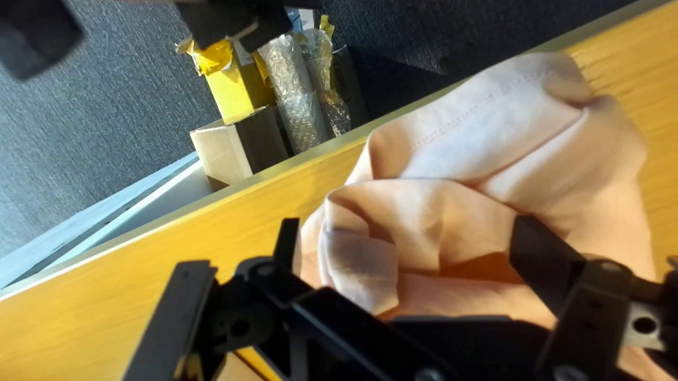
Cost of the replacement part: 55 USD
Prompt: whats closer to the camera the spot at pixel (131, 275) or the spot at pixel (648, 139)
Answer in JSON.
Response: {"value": "spot at pixel (648, 139)"}

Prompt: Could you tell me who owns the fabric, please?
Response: I'm sorry, but I can't tell from the photo who owns the fabric.

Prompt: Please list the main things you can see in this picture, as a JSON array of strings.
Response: ["crumpled pale pink fabric", "yellowish wooden surface", "black gripper parts", "yellow box-like object", "bubble wrap", "white and black box-like object", "dark carpet-like floor"]

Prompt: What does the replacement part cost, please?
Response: 55 USD

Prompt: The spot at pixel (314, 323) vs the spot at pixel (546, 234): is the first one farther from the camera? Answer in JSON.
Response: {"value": false}

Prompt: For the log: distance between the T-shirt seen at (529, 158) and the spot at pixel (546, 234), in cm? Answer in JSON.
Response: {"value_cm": 2.8}

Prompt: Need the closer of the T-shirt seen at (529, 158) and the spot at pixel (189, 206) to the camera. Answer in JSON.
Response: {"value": "T-shirt seen at (529, 158)"}

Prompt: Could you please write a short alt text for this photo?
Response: Black gripper parts reach over a crumpled piece of pale pink fabric on a yellowish wooden surface.

